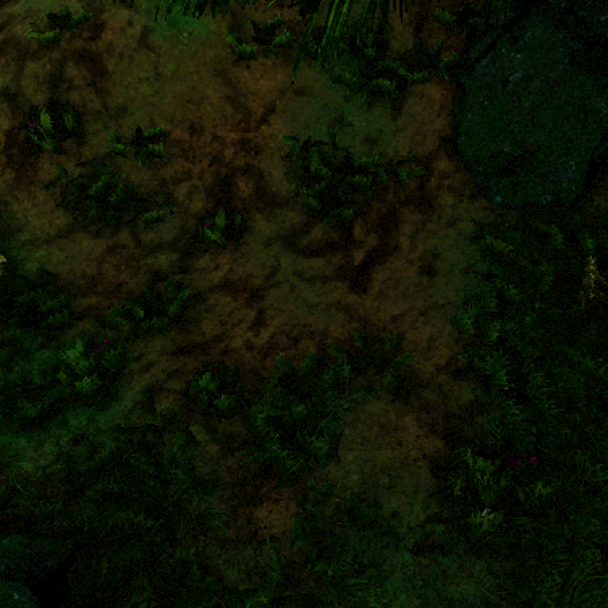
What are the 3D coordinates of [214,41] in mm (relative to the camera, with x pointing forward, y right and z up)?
(6348, -1174, 3441)

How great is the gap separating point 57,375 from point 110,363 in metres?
0.45

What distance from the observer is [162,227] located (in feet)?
21.1

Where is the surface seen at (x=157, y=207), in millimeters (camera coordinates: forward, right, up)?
(6522, -1871, 1259)

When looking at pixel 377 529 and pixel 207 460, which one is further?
pixel 207 460

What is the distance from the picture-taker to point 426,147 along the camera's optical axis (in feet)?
20.3

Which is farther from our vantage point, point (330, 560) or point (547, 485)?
point (547, 485)

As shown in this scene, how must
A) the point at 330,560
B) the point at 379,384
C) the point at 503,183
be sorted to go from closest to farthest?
the point at 330,560 < the point at 379,384 < the point at 503,183

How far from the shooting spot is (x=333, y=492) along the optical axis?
3.91 m

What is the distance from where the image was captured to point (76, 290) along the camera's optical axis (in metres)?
6.04

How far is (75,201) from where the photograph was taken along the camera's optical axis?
630 cm

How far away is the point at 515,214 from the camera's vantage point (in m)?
5.68

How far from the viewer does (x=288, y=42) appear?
6331 mm

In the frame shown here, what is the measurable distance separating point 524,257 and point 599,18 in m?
2.79

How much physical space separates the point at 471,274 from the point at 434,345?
1030 mm

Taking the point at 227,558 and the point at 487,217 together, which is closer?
the point at 227,558

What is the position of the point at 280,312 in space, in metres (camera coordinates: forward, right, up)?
(5.47, -0.24, -0.06)

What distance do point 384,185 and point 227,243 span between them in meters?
2.06

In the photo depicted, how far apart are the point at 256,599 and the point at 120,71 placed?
596 cm

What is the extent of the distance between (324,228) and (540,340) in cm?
269

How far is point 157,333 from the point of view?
5369mm

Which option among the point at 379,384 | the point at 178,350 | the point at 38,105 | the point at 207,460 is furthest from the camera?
the point at 38,105

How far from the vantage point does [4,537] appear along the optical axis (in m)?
3.59
